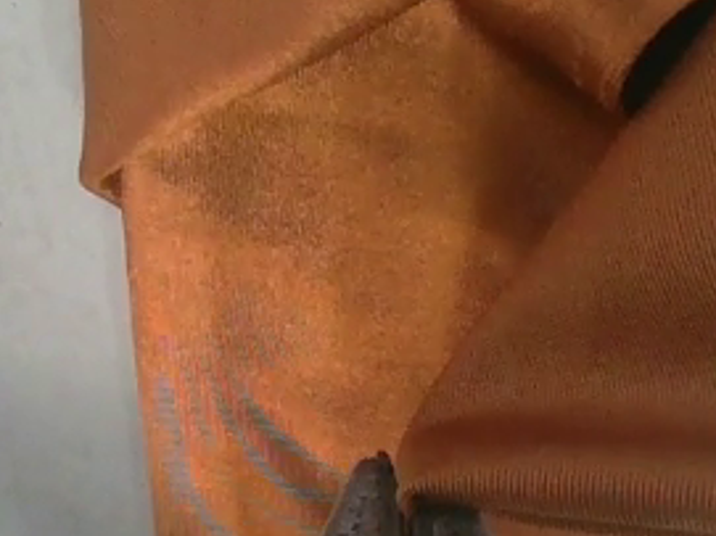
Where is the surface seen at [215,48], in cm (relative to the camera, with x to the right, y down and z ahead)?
(-1.8, -2.8, 15.3)

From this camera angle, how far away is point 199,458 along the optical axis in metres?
0.205

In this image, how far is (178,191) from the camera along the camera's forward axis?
0.571 ft

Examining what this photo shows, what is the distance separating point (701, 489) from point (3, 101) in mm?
125

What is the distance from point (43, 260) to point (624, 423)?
0.380 ft

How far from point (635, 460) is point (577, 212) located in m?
0.031

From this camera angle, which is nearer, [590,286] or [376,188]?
[590,286]

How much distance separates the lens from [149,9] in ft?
0.511

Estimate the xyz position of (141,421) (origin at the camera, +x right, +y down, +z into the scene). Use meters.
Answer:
(-0.040, 0.029, 0.213)

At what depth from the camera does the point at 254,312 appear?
0.597 ft

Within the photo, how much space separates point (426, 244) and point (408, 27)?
1.25 inches

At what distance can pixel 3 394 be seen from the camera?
229 mm

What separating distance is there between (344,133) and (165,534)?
0.345 ft

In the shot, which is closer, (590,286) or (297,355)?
(590,286)

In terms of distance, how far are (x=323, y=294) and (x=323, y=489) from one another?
41 millimetres

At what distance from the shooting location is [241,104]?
16.3 cm

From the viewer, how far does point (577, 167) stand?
155 mm

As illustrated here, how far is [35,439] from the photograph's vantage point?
23.3 cm

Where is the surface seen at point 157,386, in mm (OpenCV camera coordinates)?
(-35, 21, 200)

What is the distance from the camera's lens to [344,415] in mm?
187
